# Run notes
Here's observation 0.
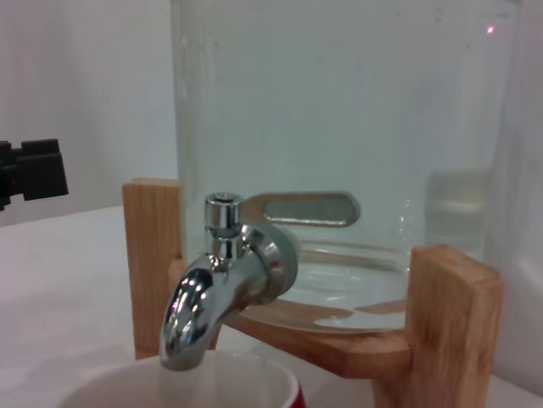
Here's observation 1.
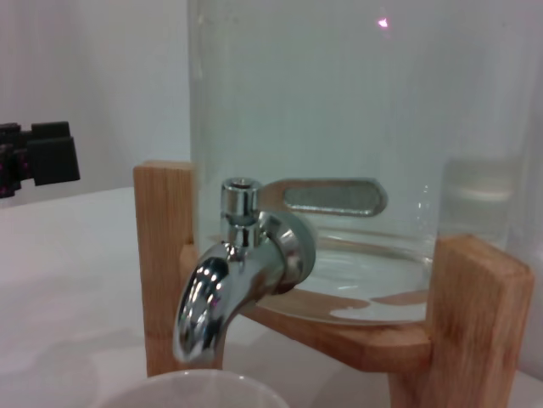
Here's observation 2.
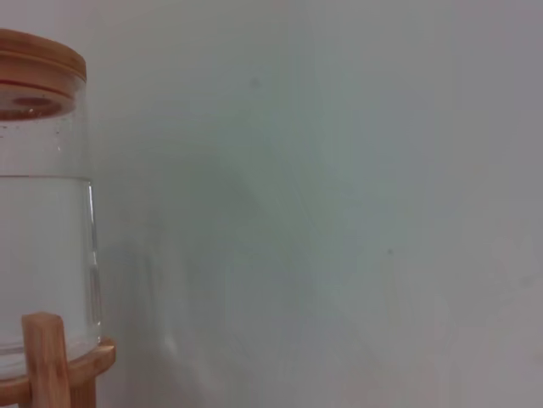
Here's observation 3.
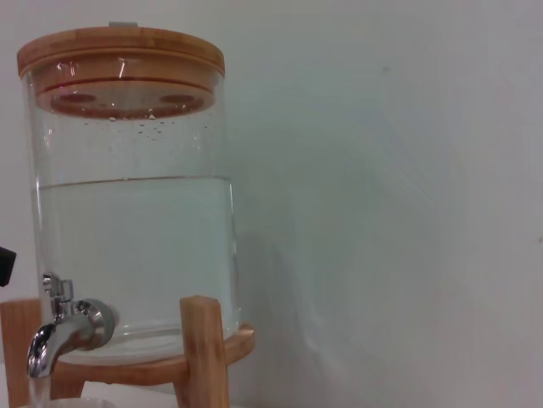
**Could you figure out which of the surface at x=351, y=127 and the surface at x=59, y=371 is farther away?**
surface at x=351, y=127

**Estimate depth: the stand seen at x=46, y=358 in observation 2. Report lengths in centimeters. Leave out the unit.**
31.2

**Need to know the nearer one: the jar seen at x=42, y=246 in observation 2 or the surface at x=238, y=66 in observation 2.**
jar seen at x=42, y=246 in observation 2

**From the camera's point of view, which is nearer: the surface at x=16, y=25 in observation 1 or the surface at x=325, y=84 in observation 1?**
surface at x=325, y=84 in observation 1

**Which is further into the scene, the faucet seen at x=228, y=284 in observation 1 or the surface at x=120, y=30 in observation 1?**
surface at x=120, y=30 in observation 1

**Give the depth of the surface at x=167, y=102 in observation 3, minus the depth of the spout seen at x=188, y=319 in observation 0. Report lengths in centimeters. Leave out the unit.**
19.1

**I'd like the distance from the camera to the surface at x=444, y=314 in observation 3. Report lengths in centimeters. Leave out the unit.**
42.1

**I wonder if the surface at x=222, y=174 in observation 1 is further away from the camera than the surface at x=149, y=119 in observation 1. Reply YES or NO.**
NO

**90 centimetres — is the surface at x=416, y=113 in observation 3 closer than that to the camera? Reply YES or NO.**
YES

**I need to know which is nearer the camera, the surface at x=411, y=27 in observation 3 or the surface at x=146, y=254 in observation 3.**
surface at x=146, y=254 in observation 3

